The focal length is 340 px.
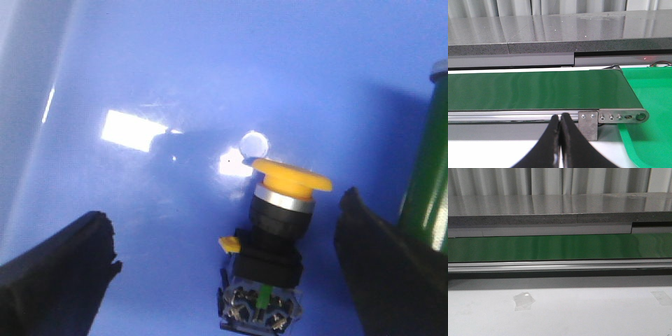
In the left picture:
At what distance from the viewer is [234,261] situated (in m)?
0.156

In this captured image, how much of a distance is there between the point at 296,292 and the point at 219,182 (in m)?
0.065

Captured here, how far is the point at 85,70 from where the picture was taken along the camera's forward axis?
0.582 feet

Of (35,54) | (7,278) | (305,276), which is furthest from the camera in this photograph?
(305,276)

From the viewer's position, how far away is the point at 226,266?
0.181 meters

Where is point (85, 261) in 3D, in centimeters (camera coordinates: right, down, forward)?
(-3.5, 2.8, 8.7)

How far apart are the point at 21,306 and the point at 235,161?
0.129 metres

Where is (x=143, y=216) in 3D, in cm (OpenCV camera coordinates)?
(-4.2, 3.3, 17.9)

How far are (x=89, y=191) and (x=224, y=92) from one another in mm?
86

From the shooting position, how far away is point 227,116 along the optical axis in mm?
183

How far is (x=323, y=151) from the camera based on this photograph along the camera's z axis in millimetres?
186

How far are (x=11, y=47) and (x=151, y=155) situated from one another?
0.079 m

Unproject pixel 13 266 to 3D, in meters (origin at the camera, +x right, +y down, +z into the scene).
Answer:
(-0.042, 0.023, 0.069)

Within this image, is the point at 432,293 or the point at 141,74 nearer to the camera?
the point at 432,293

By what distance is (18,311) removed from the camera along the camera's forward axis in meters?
0.062

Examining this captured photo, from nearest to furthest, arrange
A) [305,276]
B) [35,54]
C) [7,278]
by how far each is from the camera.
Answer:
[7,278] < [35,54] < [305,276]

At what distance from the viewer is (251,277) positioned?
15.5cm

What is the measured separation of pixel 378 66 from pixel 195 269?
147 mm

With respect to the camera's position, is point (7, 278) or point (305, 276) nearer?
point (7, 278)

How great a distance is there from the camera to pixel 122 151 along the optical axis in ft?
0.586

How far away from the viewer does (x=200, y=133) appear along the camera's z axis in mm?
182

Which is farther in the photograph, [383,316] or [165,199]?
[165,199]

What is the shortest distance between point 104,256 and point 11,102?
105 mm
